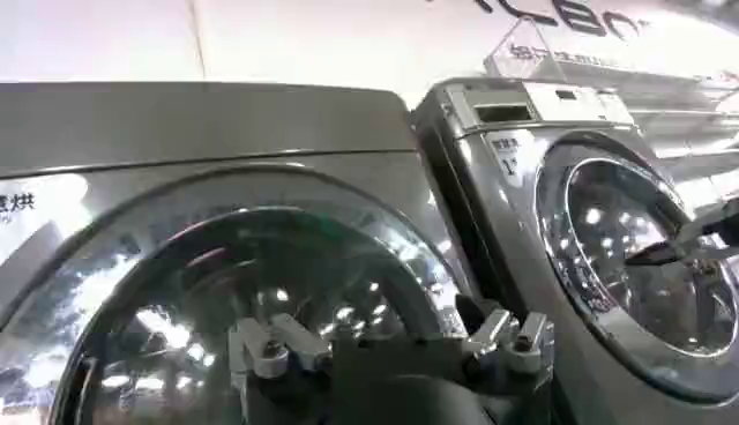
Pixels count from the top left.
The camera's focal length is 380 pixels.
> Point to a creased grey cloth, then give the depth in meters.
The camera can't see the creased grey cloth from here.
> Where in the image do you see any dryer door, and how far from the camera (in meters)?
(248, 306), 0.48 meters
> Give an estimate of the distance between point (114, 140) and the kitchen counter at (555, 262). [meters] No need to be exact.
I can't tell, because I don't see any kitchen counter.
